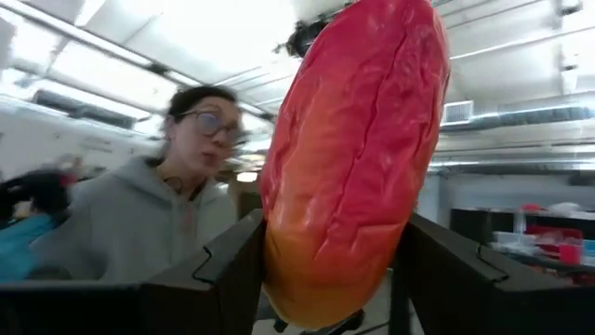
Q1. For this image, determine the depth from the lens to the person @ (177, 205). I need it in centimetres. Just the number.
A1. 58.2

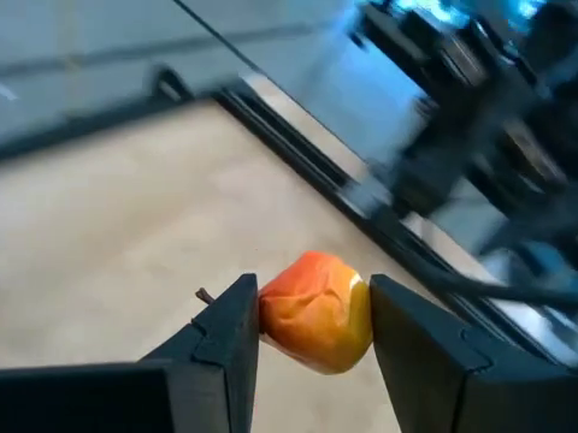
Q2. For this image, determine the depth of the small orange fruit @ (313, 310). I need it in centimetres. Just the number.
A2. 9.1

